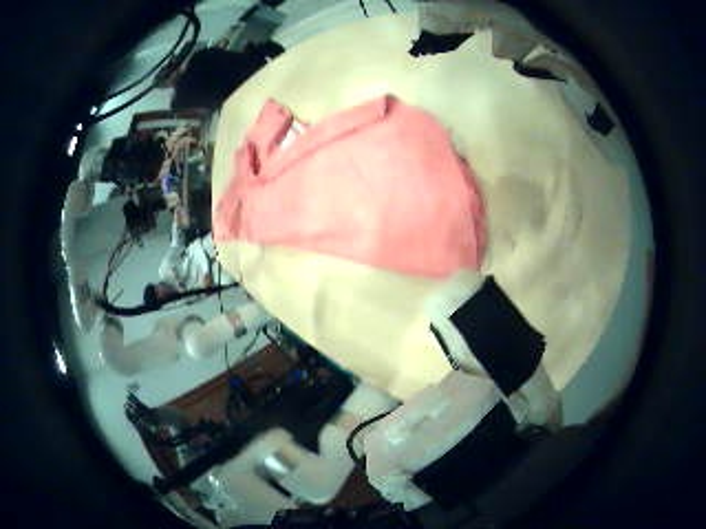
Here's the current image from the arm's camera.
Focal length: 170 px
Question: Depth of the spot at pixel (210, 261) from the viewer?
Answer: 1264 mm

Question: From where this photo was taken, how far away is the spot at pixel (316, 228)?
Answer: 262 mm

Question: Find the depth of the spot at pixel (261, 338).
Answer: 1703 mm

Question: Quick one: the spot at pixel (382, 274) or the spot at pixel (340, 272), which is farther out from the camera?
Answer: the spot at pixel (340, 272)

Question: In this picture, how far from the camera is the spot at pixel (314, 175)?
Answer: 246 mm

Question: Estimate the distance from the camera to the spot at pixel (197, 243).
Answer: 1230 mm

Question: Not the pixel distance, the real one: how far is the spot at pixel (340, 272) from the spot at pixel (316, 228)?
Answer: 85 mm

